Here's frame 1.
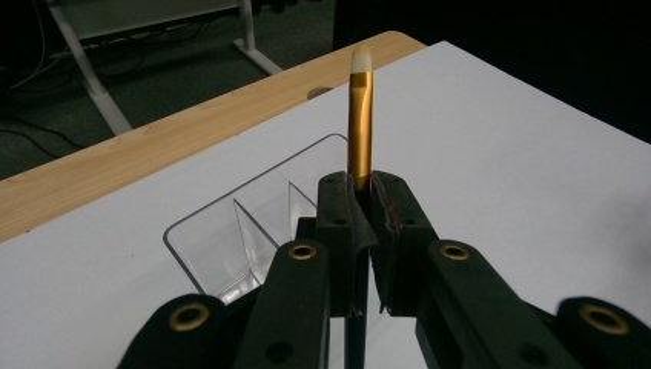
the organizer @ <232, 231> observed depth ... 21 cm
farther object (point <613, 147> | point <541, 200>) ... Point <613, 147>
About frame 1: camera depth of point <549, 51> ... 69 cm
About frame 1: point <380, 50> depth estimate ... 55 cm
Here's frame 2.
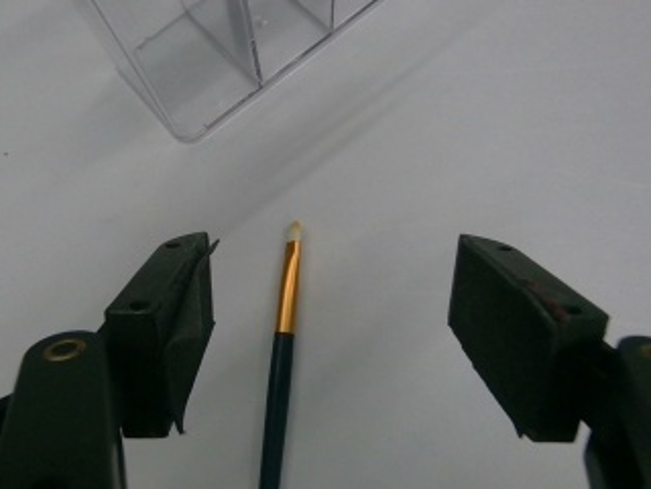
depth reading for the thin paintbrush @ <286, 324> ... 16 cm
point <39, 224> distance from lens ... 17 cm
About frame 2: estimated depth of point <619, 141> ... 19 cm
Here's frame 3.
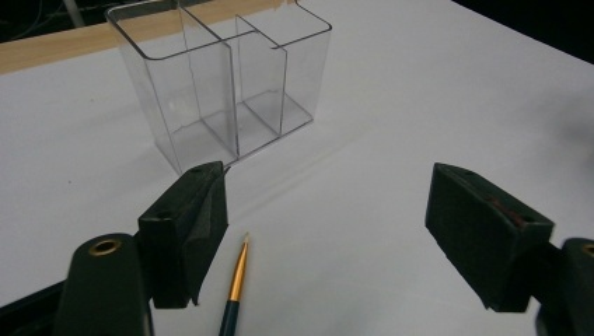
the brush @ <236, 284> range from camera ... 17 cm
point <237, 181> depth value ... 22 cm
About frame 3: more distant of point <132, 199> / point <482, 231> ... Point <132, 199>
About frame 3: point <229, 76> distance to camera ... 17 cm
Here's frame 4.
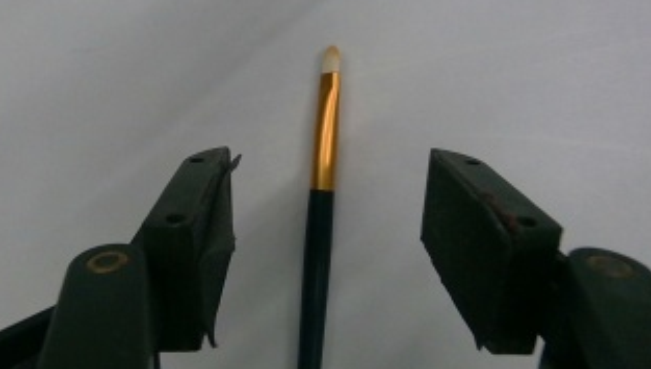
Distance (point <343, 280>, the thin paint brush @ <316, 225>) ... 2 cm
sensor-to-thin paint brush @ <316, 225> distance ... 13 cm
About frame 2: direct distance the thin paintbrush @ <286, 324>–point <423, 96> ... 11 cm
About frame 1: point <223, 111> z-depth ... 42 cm
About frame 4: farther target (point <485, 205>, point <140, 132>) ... Point <140, 132>
